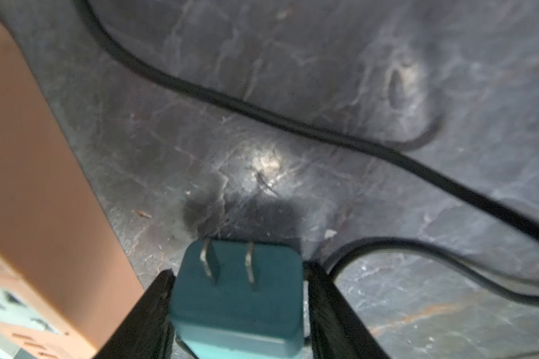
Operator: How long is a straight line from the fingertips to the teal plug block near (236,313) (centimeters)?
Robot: 1.9cm
